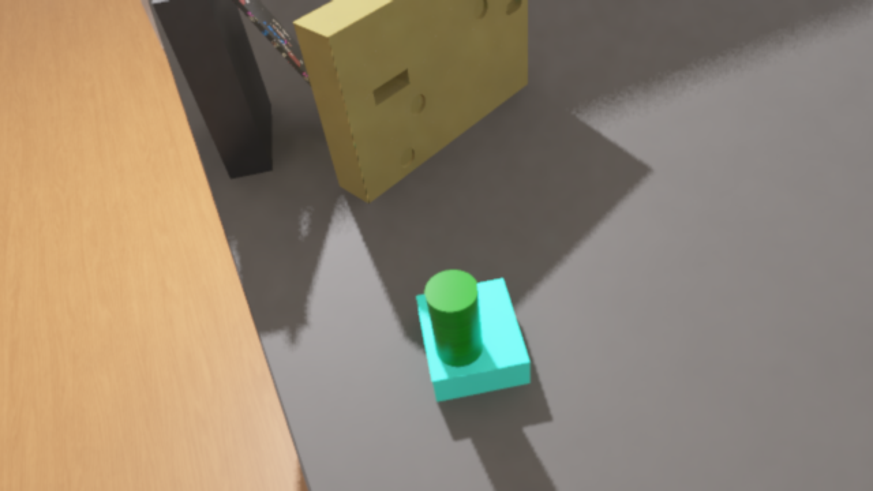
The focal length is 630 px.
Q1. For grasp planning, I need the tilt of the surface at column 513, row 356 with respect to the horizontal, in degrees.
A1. 1°

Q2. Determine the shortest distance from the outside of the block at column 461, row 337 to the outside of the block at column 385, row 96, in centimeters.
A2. 12.5 cm

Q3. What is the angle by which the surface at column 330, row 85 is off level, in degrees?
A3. 90°

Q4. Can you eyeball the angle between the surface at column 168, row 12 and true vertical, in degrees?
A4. 0°

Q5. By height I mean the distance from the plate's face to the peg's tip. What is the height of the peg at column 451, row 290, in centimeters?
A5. 5.3 cm

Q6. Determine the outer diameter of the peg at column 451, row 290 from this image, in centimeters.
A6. 2.9 cm

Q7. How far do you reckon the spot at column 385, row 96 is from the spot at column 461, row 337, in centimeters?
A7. 21.2 cm

